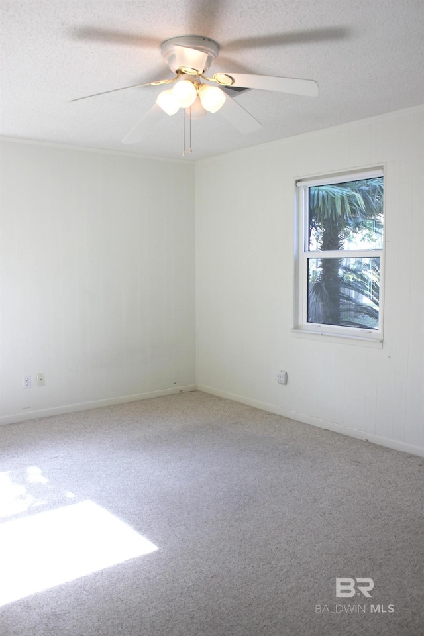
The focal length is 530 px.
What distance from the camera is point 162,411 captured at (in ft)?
15.6

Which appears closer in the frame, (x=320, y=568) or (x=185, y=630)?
(x=185, y=630)

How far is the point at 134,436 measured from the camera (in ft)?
13.4

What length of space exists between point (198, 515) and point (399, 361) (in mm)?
1790

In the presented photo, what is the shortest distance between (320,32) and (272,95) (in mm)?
867

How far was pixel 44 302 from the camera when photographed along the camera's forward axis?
14.8 ft

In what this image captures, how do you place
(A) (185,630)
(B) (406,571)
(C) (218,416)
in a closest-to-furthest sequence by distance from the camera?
1. (A) (185,630)
2. (B) (406,571)
3. (C) (218,416)

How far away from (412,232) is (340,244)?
678 mm

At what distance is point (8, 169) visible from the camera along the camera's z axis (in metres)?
4.26

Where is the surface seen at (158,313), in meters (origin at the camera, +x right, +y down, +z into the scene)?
(-0.53, -0.04, 5.21)

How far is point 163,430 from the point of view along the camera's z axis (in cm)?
423

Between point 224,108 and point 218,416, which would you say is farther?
point 218,416

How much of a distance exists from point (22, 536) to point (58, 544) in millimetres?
215

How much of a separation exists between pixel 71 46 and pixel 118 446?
2.59m

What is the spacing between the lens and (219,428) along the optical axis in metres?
4.24

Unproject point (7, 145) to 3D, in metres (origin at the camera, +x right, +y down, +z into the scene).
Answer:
(-1.63, -1.38, 4.24)

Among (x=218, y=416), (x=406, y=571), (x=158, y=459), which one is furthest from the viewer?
(x=218, y=416)

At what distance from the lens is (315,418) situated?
14.1 ft

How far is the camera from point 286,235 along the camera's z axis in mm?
4457

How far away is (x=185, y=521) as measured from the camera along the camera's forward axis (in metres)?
2.75

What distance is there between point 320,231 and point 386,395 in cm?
139

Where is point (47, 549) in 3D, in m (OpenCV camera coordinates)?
(-0.77, 1.08, 2.49)

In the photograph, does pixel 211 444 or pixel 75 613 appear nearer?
pixel 75 613
